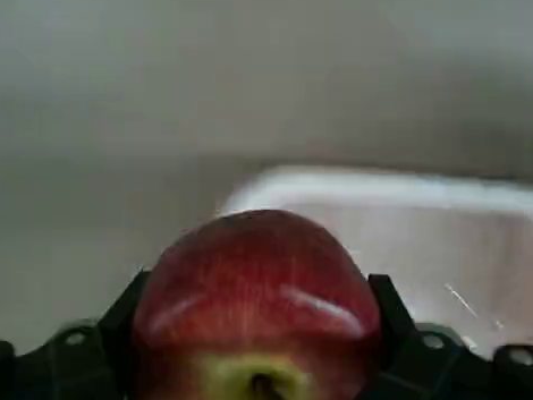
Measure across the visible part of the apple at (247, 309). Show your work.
True span ~ 6.3 cm
Edge pixels: (136, 309), (378, 309)
Span in the image = 378 - 136 = 242 px
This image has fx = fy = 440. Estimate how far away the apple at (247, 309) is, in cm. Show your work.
Distance = focal length * true span / span in the image = 440 * 6.3 / 242 = 11.5 cm
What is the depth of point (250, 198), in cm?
31.6
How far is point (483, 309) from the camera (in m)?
0.451
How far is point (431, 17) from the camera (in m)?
0.400
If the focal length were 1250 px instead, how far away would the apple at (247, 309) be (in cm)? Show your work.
Distance = focal length * true span / span in the image = 1250 * 6.3 / 242 = 32.5 cm
